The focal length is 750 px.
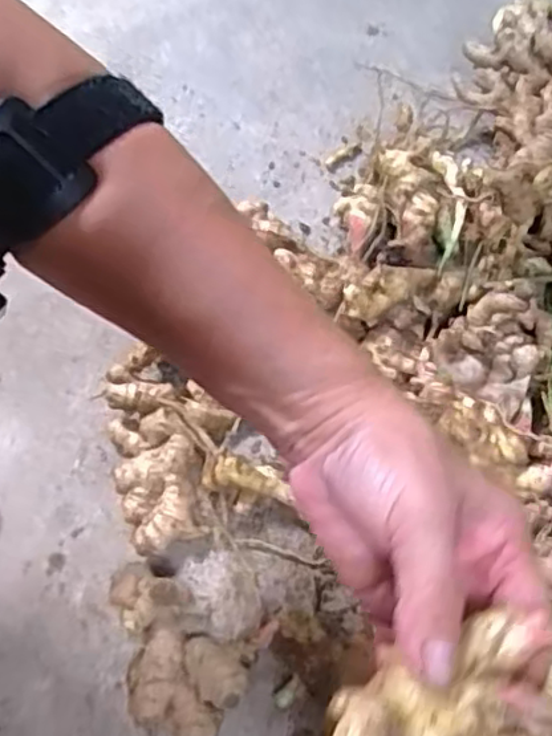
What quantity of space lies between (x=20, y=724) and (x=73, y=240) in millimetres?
330

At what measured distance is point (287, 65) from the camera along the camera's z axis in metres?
0.656

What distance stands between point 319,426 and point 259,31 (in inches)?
20.29

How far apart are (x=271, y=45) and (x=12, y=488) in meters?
0.421

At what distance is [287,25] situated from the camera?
67.9 cm

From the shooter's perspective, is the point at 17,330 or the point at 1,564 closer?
the point at 1,564

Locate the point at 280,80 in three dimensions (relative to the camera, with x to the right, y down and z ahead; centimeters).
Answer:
(1.0, -24.6, 64.7)

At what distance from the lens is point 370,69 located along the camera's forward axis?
0.641 meters

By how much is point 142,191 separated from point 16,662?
0.343 meters

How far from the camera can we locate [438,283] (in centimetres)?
51.0

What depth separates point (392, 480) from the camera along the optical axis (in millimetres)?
251

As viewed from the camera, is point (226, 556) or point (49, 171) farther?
point (226, 556)

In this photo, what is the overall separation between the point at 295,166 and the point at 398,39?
17.5cm

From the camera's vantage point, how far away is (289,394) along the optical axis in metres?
0.277

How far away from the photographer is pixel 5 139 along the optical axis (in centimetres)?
25.1

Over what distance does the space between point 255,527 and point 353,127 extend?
12.94 inches

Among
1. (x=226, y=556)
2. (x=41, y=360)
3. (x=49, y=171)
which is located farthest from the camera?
(x=41, y=360)

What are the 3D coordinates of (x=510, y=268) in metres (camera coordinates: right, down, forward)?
(0.163, -0.069, 0.492)

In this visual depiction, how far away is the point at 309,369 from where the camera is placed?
0.273 m

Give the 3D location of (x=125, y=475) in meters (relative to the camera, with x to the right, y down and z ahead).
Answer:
(-0.088, 0.067, 0.499)

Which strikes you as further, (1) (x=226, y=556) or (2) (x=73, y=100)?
(1) (x=226, y=556)

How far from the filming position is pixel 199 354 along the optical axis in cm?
28.0

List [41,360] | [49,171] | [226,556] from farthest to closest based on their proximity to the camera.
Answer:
[41,360] > [226,556] > [49,171]
